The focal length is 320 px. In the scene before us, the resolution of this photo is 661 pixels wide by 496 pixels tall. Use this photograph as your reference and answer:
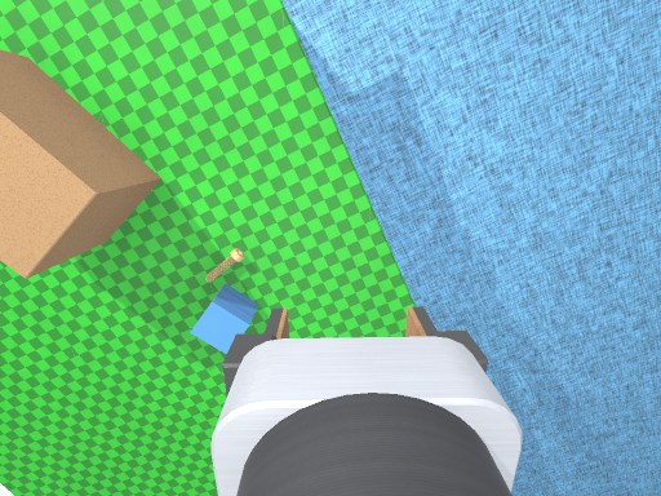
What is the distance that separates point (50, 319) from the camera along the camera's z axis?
0.327 meters

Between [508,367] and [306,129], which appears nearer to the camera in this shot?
[306,129]

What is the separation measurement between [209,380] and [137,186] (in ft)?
0.715

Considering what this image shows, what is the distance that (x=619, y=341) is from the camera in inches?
44.05

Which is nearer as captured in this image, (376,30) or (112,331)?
(112,331)

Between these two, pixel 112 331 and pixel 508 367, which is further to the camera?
pixel 508 367

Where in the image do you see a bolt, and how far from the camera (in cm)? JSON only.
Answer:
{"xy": [225, 265], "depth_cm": 30.1}

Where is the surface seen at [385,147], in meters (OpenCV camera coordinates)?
(0.153, -0.280, 0.906)

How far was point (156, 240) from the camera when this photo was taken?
30.2 cm

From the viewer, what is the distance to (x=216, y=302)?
282 mm

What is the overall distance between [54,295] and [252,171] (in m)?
0.235

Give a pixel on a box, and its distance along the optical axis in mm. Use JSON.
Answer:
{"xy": [58, 172], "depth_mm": 198}

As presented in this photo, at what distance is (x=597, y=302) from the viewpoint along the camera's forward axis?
1.070m

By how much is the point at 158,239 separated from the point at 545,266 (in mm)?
1113

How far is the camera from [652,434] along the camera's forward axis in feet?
4.119

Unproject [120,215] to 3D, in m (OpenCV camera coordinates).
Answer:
(-0.176, -0.028, 0.272)

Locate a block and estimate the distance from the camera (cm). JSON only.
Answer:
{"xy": [225, 318], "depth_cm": 28.5}

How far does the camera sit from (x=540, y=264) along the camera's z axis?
3.357 ft

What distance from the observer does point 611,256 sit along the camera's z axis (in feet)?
3.342

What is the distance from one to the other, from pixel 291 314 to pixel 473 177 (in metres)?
0.803
